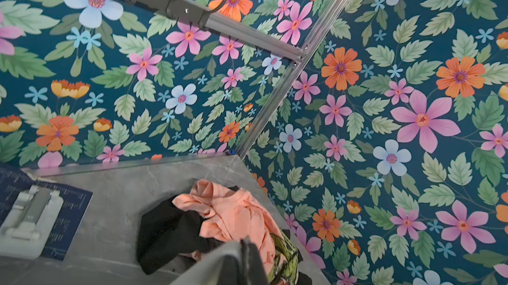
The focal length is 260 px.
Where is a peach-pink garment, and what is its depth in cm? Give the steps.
Location: (237, 218)
Endpoints: (189, 193), (273, 241)
Span in the image = √((273 − 189)² + (241 − 193)²) = 97 px
Physical span ≈ 21.9 cm
Distance from the camera = focal length × physical span / span in the image = 260 × 21.9 / 97 = 58.7 cm
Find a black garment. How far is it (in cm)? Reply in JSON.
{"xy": [168, 231], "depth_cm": 50.1}
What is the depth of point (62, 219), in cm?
47.4
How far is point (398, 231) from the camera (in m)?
0.674
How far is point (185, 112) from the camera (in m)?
0.720
